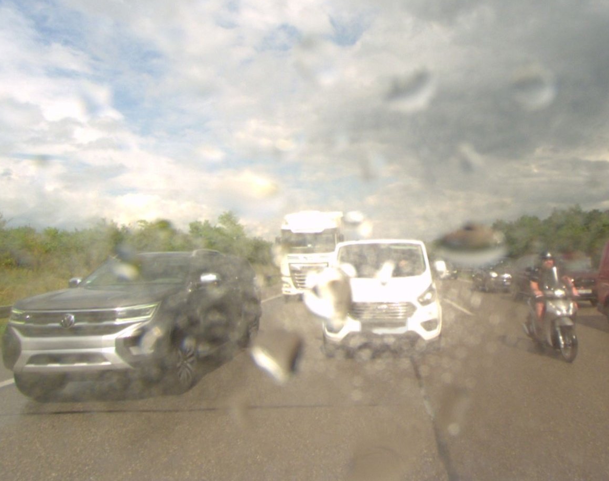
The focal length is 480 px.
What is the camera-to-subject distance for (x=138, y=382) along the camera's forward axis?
5.43 m

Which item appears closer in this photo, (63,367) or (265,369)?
(63,367)

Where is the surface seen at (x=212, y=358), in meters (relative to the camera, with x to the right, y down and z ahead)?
(-1.24, 1.70, 7.04)

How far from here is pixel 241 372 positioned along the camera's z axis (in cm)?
762

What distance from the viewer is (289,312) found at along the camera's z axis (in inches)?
659

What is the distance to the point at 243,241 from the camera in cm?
6495

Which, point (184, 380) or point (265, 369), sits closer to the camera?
point (184, 380)

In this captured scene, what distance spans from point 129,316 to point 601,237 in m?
82.4

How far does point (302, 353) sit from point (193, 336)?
3.02 m

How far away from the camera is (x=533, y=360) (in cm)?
706

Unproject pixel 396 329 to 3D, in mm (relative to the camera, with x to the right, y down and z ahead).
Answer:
(1550, 1438, 7520)

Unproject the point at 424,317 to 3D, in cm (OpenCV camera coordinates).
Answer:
(201, 125, 749)

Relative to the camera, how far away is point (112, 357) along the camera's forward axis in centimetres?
532

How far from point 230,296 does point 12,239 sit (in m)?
21.4

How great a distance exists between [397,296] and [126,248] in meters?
31.1

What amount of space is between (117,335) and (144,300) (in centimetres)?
85

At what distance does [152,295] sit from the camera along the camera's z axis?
21.7 ft

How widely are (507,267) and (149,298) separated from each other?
18883 mm

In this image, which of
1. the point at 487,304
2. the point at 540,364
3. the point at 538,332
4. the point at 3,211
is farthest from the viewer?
the point at 3,211

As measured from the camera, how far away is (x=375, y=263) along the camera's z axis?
36.0 ft

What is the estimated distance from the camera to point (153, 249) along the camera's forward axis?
128ft

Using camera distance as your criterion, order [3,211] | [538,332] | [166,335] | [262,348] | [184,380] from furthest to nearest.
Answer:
1. [3,211]
2. [262,348]
3. [538,332]
4. [184,380]
5. [166,335]

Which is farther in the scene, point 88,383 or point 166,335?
point 166,335
